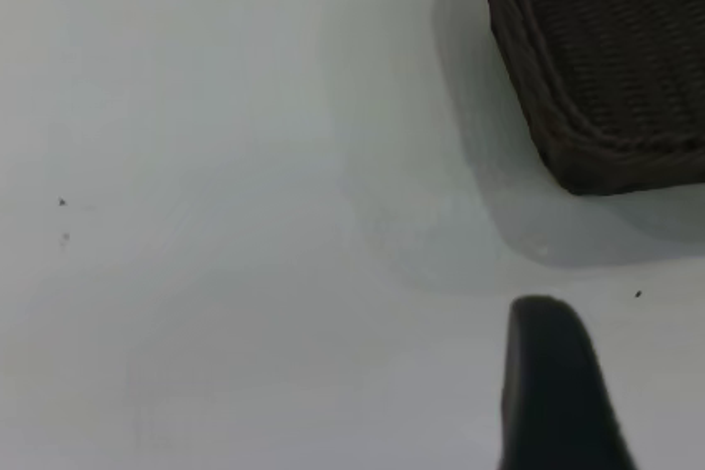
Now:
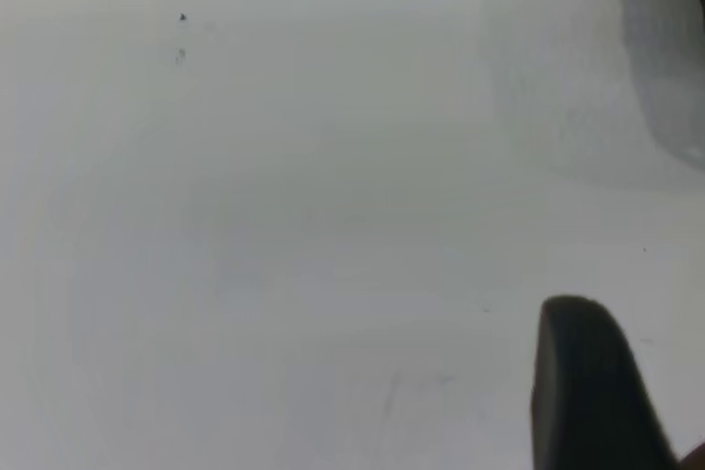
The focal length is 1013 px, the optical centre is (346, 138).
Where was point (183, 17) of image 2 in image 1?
[60, 202]
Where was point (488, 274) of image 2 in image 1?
[381, 395]
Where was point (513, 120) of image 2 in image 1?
[381, 247]
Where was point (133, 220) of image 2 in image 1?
[37, 405]
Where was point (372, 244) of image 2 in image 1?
[270, 387]
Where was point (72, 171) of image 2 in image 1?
out of view
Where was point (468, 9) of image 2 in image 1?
[325, 152]
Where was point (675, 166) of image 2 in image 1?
[529, 266]
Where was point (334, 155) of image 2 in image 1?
[222, 308]
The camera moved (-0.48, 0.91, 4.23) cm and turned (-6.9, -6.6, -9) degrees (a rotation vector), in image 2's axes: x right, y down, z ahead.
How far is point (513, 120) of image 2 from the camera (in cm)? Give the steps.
Same point in image 1: (381, 247)
Lens distortion: small
With the camera's turn undone = (381, 247) rotated by (6.9, 6.6, 9) degrees = (490, 139)
Shift in x = 490 - 513 = -23 px
Pixels from centre = 490 - 346 = 144 px
Depth = (focal length * move right - pixels from centre * move ahead) / shift = (1013 * (-0.48) - 144 * 4.23) / (-23) = (-486.24 - 609.12) / (-23) = -1095.36 / (-23) = 47.6 cm
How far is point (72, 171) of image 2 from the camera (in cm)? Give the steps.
Same point in image 1: out of view, so can't triangulate
Estimated depth ≈ 46.2 cm
